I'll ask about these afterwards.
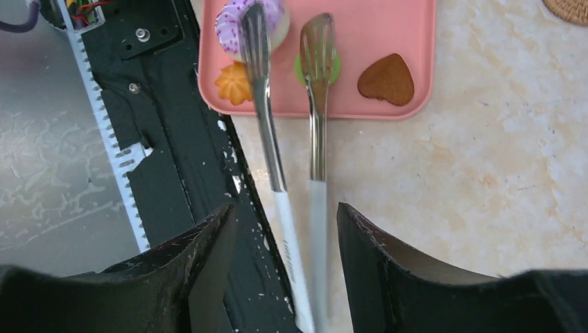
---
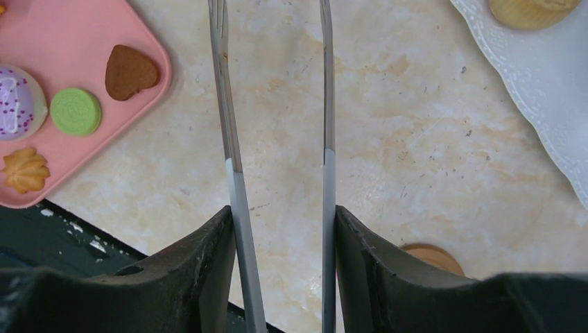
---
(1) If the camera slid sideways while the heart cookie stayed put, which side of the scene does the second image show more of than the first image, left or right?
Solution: Right
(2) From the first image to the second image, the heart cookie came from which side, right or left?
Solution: Right
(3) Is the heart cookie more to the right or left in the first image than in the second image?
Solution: Right
